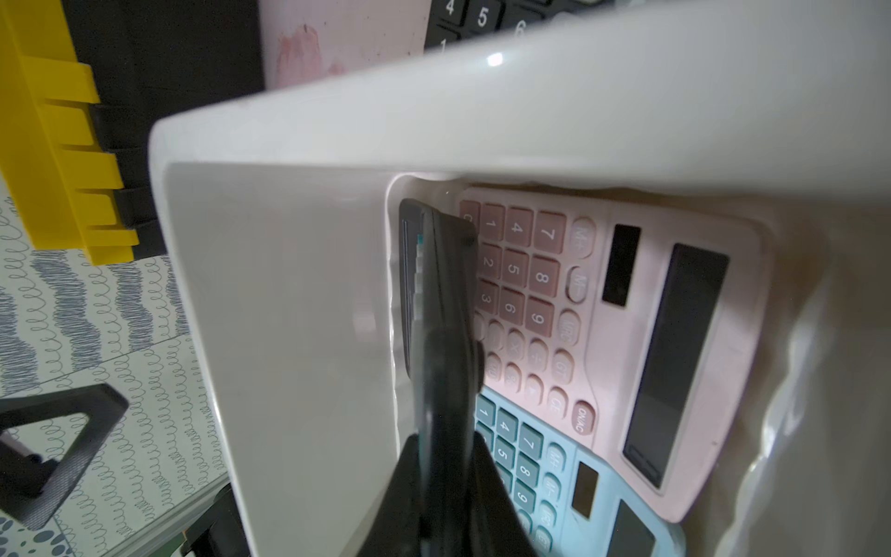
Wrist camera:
(1) If the gripper moves left in the camera's view, relative to the pink calculator near (620, 304) is it heading toward it or away from it?
Solution: Away from it
(2) Imagine looking back at the camera from the far side of the scene. Would the black calculator near (462, 20) be on your left or right compared to the pink calculator near (620, 304)?
Solution: Right
(3) Scanning the photo from top to bottom, do you reach the light blue calculator near (583, 515) after the black calculator near (462, 20)?
Solution: Yes
(4) If a horizontal line sweeps up the photo from its bottom edge, which would it touch first, the pink calculator near (620, 304) or the light blue calculator near (583, 515)?
Solution: The light blue calculator
